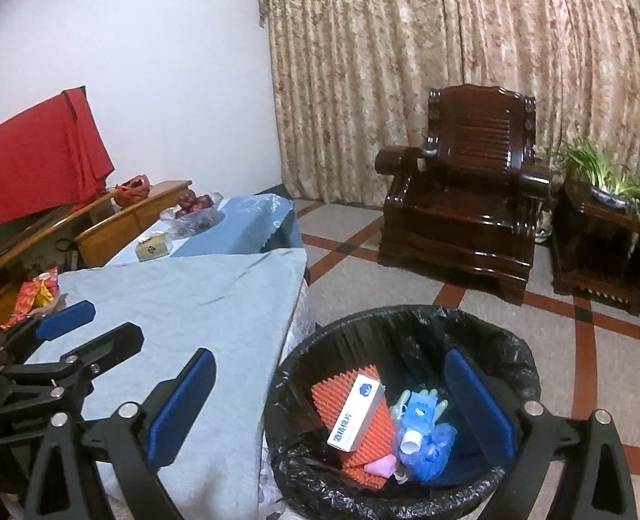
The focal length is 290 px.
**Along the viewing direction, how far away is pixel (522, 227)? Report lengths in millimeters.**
~976 millimeters

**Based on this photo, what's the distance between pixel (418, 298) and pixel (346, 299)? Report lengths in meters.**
~0.333 meters

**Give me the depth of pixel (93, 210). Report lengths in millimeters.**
~1200 millimeters

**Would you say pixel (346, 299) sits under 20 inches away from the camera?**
No

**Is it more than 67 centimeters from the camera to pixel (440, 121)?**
Yes

